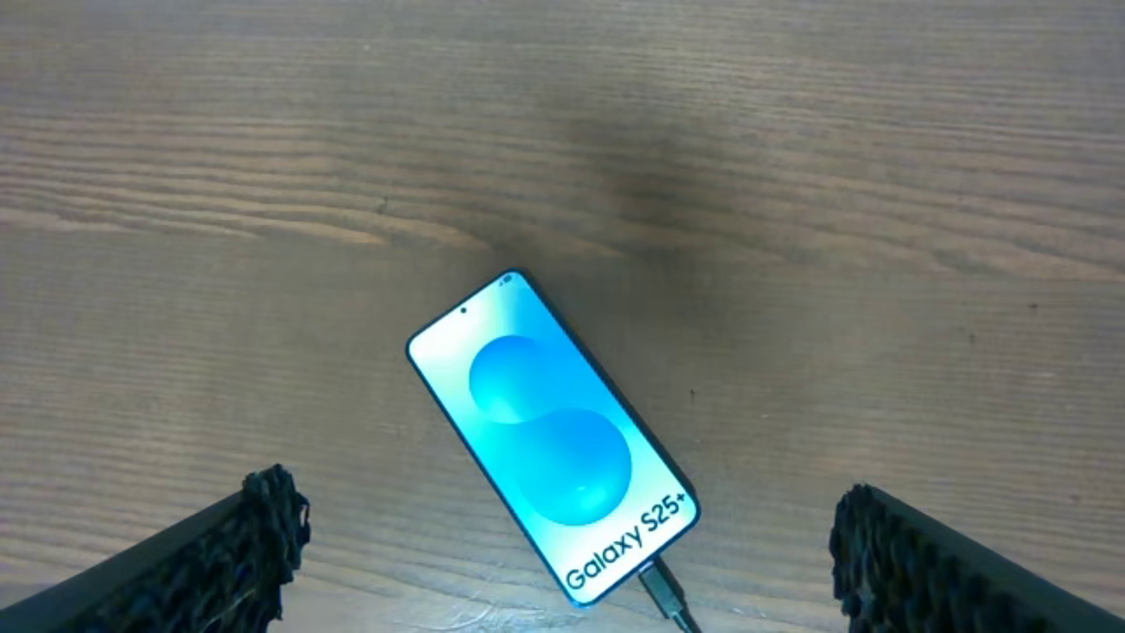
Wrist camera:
<question>Please provide the camera-relative position of the thin connector as an (x, y, z) triple in m, using the convention x right, y down, z forward.</question>
<answer>(0.042, 0.121, 0.262)</answer>
<question>Measured from the camera, what are the coordinates of the phone along x right, y down, z forward? Please use m.</question>
<answer>(0.012, 0.079, 0.268)</answer>
